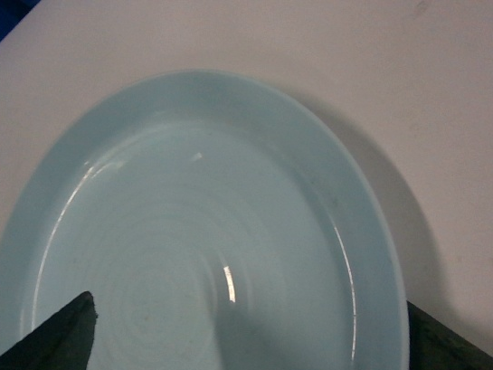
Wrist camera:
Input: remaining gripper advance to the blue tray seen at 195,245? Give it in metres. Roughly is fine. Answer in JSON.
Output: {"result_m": 0.04}
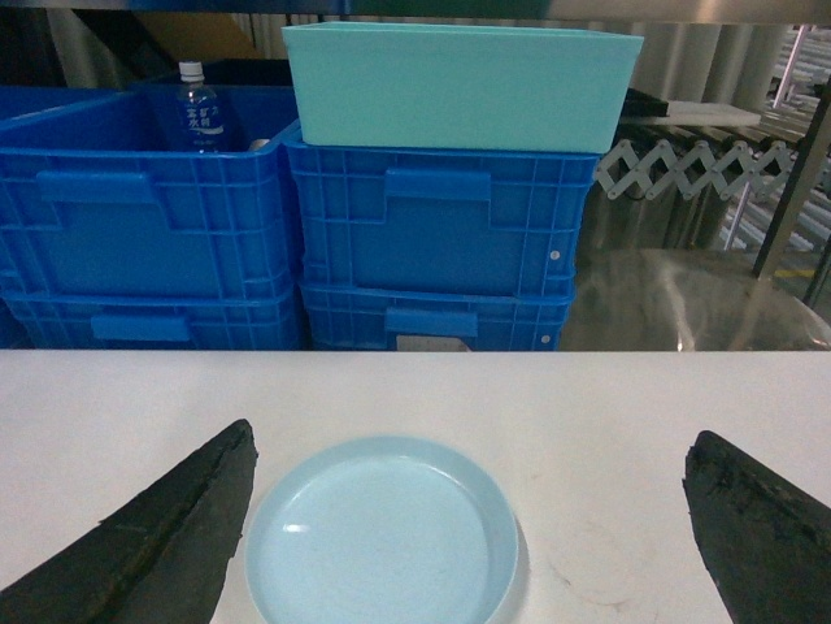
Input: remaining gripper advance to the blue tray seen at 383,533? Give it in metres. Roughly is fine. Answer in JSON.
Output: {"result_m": 0.17}
